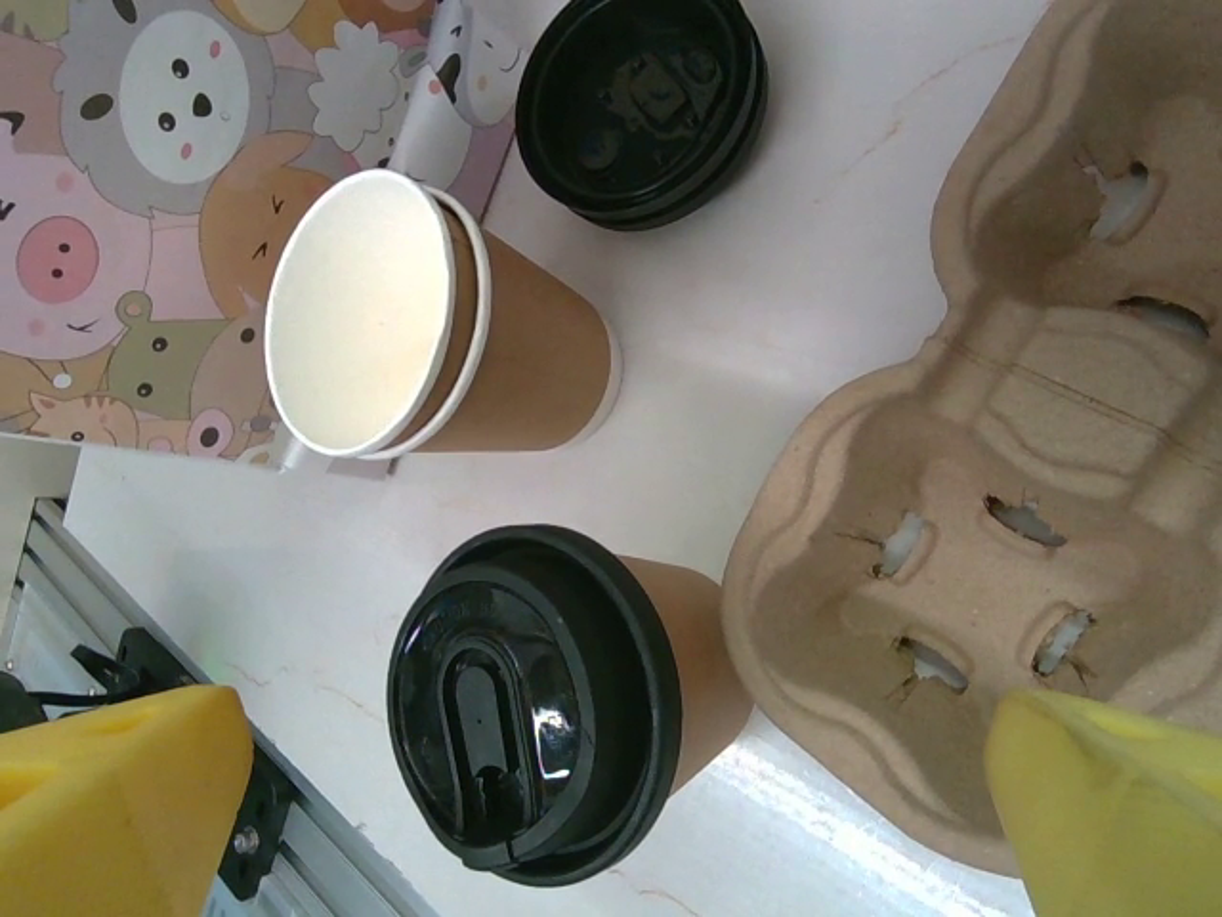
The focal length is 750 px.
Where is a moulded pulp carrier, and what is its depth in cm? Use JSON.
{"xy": [991, 480], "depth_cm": 19.7}
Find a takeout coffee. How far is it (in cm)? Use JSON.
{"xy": [545, 698], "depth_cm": 17.1}
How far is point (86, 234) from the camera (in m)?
0.218
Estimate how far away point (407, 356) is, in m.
0.212
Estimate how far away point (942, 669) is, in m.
0.210
